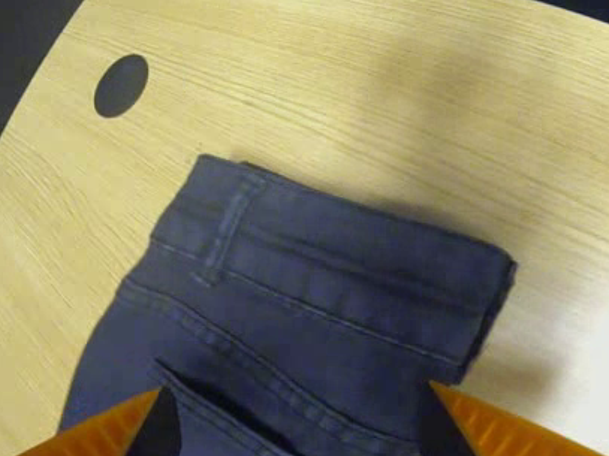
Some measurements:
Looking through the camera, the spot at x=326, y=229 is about 22cm away.
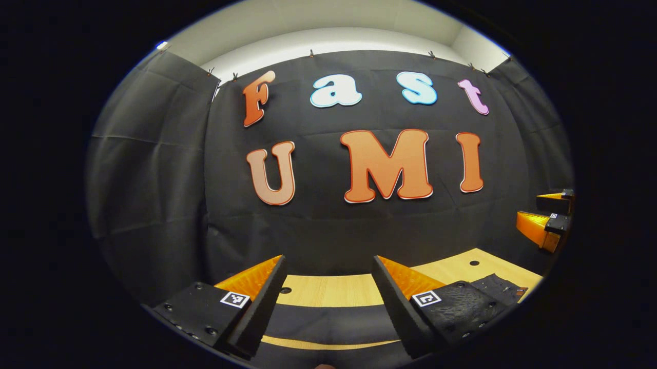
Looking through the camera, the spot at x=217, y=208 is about 68cm away.
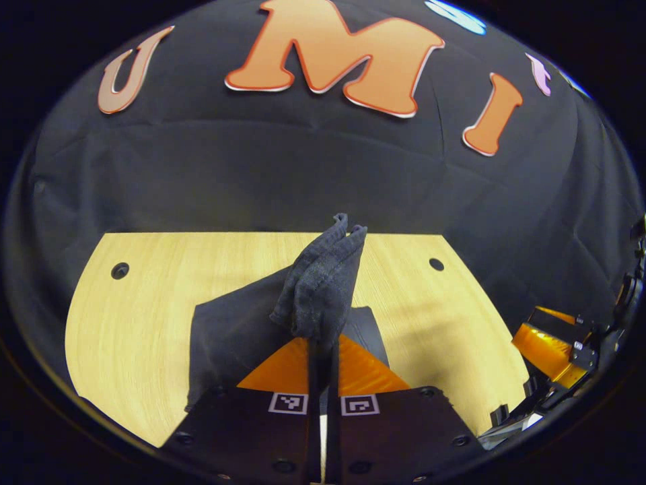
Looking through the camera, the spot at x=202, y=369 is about 25cm away.
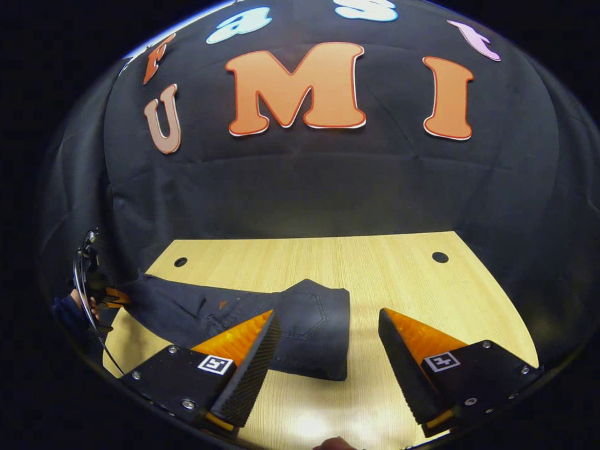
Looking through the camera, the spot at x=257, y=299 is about 43cm away.
